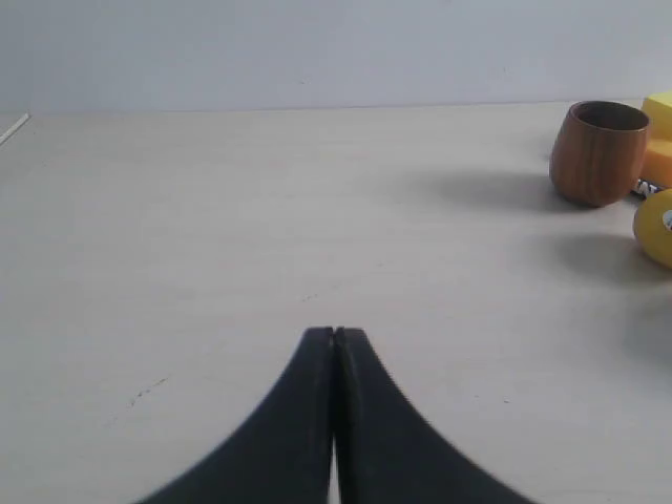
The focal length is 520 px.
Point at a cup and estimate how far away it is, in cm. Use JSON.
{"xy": [601, 144], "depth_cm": 42.5}
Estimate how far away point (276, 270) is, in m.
0.405
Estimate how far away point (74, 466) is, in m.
0.280
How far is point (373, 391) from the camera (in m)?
0.088
